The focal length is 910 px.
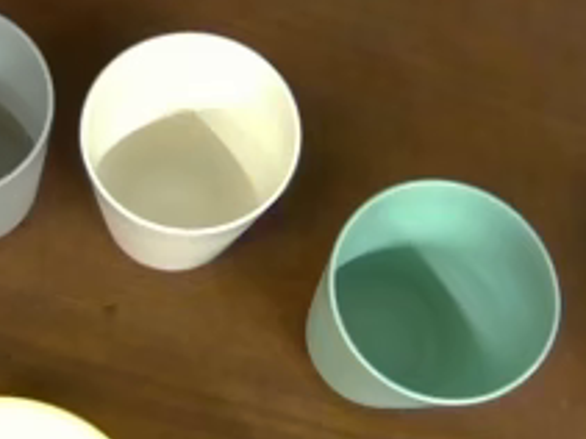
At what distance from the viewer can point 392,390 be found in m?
0.299

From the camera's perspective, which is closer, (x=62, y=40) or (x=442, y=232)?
(x=442, y=232)

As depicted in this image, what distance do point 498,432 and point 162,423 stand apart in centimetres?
13.7

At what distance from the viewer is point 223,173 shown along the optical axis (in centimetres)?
38.4

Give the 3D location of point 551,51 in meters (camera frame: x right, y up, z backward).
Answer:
(0.122, 0.082, -0.458)

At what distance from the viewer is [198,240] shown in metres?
0.309

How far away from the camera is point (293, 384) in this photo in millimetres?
376

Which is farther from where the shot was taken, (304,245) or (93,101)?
(304,245)

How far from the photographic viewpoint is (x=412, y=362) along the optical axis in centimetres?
38.5

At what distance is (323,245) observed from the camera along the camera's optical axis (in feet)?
1.309

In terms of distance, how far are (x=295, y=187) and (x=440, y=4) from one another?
0.125m

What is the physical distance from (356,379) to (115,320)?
0.106 meters

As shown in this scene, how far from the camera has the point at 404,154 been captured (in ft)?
1.386

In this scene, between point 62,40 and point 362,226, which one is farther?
point 62,40

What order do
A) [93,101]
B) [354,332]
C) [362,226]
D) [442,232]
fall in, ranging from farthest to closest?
1. [354,332]
2. [442,232]
3. [362,226]
4. [93,101]

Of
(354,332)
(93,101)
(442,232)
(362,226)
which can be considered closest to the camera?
(93,101)

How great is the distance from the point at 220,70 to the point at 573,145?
0.187 metres

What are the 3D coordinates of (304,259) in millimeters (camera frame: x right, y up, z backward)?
(3, -17, -395)

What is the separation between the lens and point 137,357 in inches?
14.43

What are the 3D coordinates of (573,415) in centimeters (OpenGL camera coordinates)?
(11.3, -8.0, -39.6)

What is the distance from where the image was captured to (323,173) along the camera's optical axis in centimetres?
41.1

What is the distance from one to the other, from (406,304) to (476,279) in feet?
0.127
